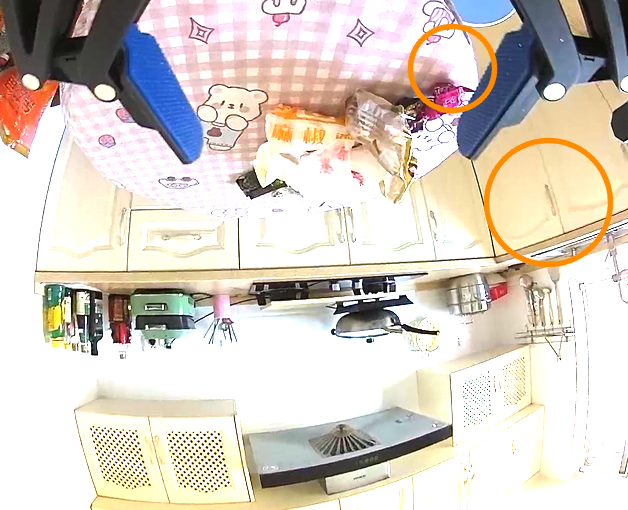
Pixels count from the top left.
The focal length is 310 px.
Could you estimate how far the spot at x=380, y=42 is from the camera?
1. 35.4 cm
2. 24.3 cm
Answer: 2
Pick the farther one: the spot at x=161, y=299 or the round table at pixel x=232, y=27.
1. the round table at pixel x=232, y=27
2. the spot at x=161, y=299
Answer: 2
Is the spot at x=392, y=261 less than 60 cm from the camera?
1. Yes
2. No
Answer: 2
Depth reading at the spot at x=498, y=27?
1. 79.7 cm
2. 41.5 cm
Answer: 1
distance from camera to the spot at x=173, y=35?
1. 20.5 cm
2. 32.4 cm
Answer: 1
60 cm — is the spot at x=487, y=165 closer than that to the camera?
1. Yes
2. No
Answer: 2
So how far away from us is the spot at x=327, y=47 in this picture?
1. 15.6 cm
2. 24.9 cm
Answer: 2
